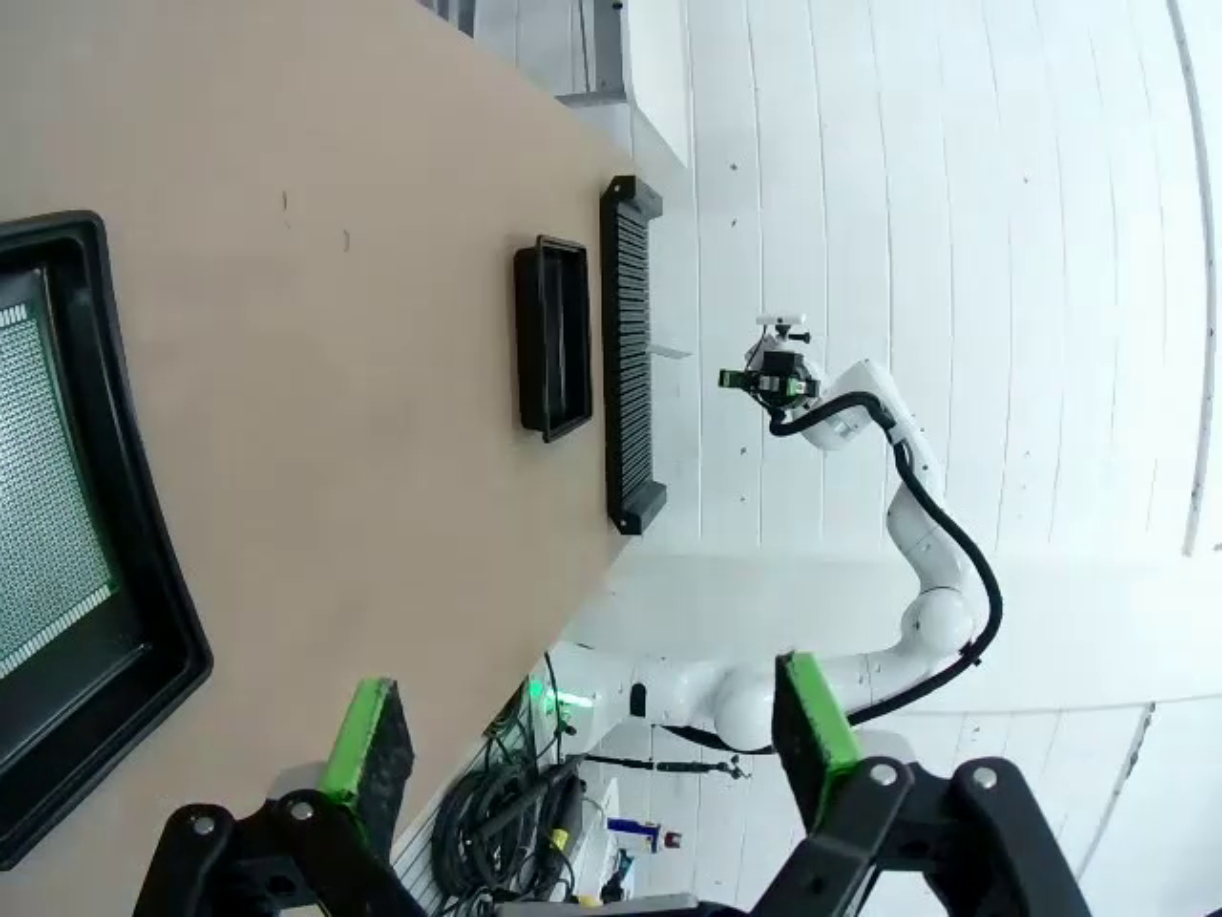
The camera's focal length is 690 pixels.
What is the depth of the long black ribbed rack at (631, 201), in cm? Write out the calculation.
Actual span ≈ 47.2 cm
Edges: (630, 176), (635, 533)
Span in the image = sqrt((635 - 630)^2 + (533 - 176)^2) = 357 px
Distance from the camera = focal length * actual span / span in the image = 690 * 47.2 / 357 = 91.2 cm
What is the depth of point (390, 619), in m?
0.432
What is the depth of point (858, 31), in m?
1.718
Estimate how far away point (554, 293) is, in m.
0.678
